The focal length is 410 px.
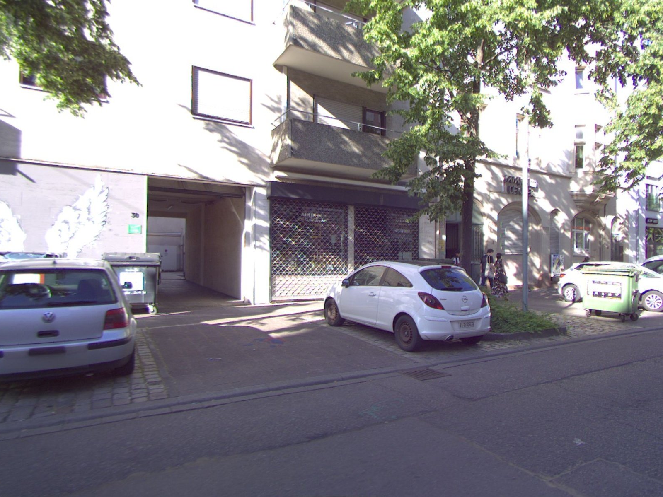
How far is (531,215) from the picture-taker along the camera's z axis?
19032 millimetres

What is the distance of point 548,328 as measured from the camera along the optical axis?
8.31 metres

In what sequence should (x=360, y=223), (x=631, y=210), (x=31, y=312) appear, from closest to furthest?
(x=31, y=312) → (x=360, y=223) → (x=631, y=210)

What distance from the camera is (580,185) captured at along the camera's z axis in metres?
19.8

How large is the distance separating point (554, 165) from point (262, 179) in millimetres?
14933

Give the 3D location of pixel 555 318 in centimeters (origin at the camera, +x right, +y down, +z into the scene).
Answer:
(559, 169, 1005)

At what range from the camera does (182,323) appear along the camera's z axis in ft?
27.9

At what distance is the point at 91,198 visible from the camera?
10259 mm

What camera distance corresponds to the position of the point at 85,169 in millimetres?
10176

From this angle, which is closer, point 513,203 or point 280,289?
point 280,289

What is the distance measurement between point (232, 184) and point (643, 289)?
13.1m

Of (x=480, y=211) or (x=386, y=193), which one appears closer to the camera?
(x=386, y=193)

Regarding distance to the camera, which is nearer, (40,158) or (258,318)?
(258,318)

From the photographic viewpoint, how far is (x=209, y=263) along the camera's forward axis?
1702 cm

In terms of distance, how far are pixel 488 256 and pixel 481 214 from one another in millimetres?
3140

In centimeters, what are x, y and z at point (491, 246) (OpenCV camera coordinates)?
(687, -7, 1734)

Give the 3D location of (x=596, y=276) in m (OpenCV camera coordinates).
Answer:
(6.96, 0.72, 10.53)

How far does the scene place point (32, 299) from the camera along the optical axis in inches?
169

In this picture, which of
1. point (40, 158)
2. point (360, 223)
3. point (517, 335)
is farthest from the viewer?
point (360, 223)

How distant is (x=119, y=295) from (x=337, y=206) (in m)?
9.34

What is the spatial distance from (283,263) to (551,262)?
45.1ft

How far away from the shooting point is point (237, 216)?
13491 mm

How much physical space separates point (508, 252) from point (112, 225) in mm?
15628
